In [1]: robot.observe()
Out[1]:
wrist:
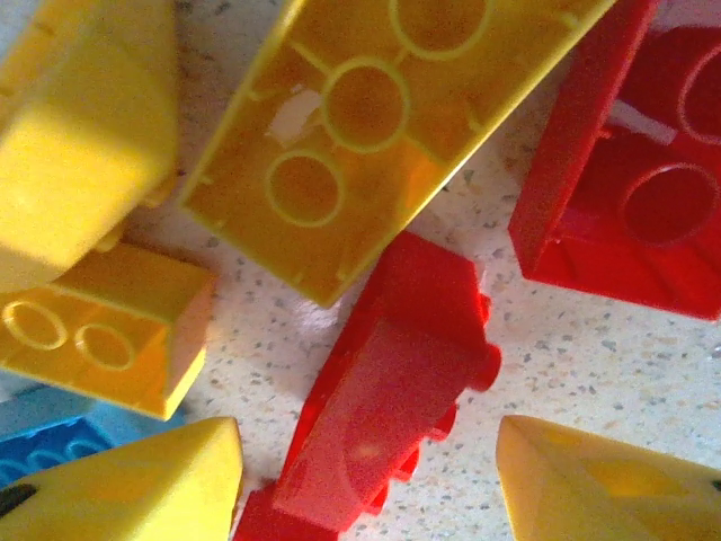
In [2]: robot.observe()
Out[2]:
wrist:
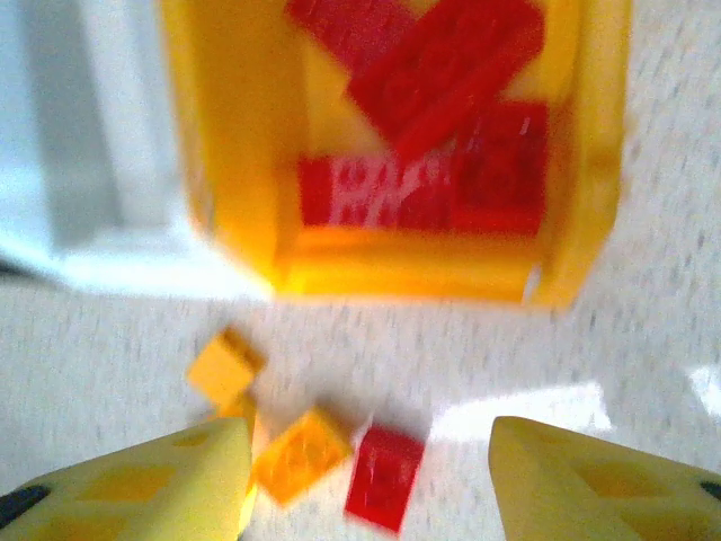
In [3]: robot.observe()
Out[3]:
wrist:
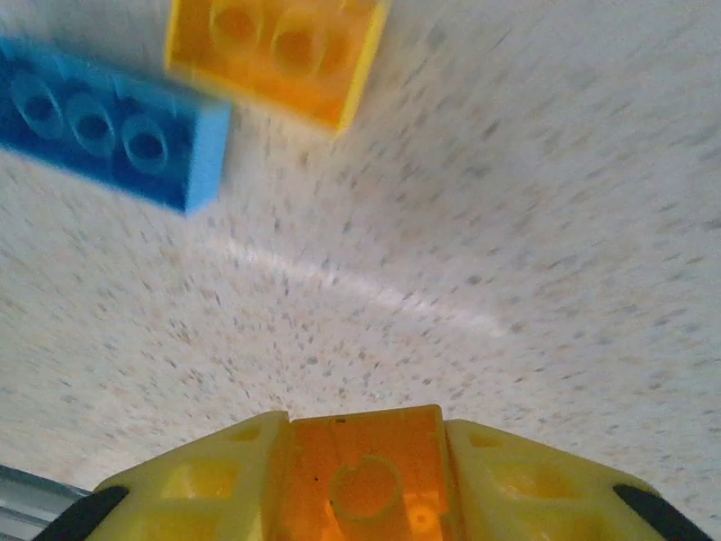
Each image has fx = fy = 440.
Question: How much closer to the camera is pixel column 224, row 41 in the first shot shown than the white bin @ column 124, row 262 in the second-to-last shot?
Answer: 123 mm

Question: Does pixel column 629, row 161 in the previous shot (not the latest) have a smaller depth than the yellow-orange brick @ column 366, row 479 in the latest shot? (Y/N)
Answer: N

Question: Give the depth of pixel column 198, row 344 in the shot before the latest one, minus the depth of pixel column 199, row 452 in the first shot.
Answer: 188 mm

